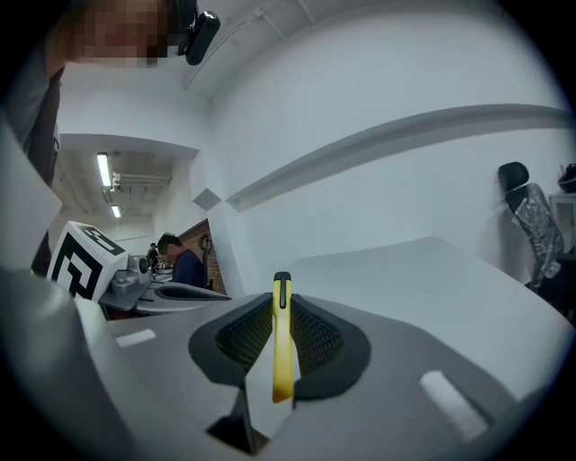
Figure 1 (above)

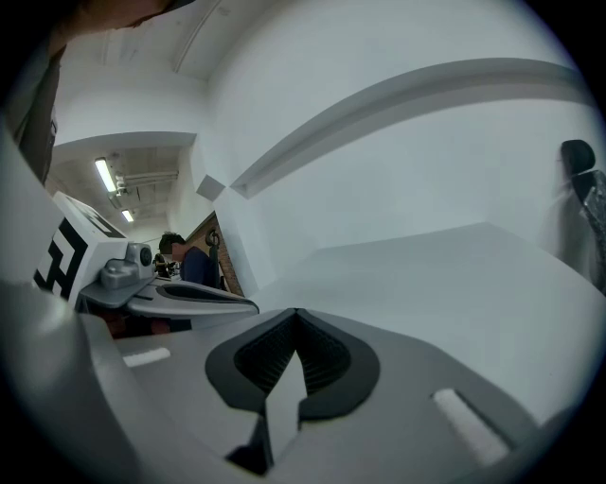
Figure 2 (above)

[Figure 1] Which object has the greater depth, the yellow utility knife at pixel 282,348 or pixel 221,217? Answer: Pixel 221,217
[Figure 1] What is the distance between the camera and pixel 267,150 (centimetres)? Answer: 99.4 cm
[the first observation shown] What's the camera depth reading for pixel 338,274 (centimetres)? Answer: 97.1 cm
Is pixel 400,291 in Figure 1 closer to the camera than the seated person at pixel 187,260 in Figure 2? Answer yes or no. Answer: Yes
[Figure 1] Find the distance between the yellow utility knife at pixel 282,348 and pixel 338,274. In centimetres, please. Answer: 100.9 cm
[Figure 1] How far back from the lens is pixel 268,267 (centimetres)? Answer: 134.4 cm
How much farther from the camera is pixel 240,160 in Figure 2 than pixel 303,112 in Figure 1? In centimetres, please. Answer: 19.4 cm
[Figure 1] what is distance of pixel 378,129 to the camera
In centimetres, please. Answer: 62.2 cm
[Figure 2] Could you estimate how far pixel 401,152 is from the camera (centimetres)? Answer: 55.0 cm
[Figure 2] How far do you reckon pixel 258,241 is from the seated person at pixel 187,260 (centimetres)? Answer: 65.5 cm
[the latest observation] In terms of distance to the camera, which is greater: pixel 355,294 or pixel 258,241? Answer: Pixel 258,241
